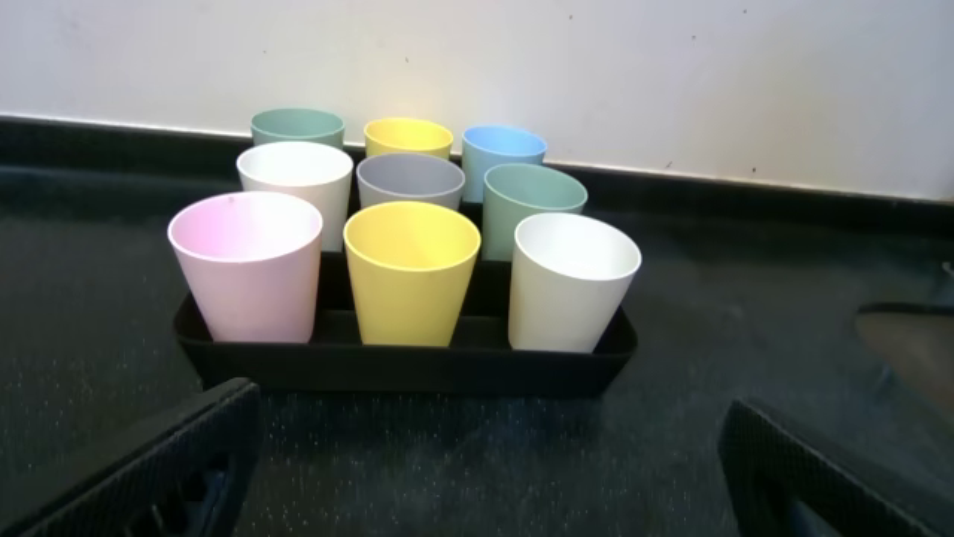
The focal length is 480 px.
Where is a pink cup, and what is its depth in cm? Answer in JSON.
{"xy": [246, 233], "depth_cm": 29.0}
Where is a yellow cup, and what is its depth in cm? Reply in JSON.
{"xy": [412, 240], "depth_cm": 31.2}
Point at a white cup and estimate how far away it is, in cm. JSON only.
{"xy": [577, 258], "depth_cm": 31.7}
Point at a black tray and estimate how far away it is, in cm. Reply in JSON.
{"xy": [479, 367], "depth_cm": 28.1}
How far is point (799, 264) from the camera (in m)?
0.498
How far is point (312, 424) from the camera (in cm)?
26.6
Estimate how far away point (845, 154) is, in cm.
52.1
